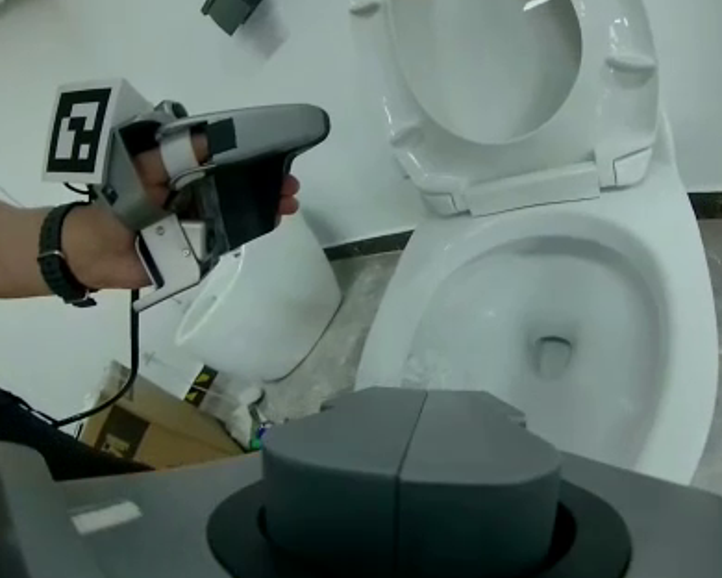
Give a pixel on a bowl, and its distance along the optical axis in m.
543,317, 0.408 m

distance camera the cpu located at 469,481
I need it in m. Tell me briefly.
I can't spot any cpu.

